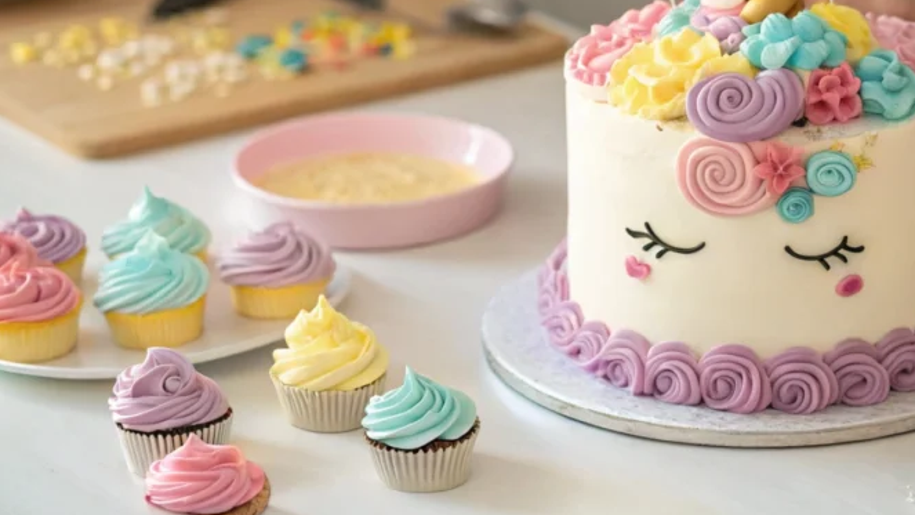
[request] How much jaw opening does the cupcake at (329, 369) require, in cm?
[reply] 7.0 cm
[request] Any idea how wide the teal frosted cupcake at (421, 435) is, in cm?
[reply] 6.2 cm
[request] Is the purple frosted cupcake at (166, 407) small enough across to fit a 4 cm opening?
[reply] No
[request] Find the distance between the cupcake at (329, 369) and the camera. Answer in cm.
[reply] 150.5 cm
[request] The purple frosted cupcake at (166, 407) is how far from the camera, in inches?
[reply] 57.4 in
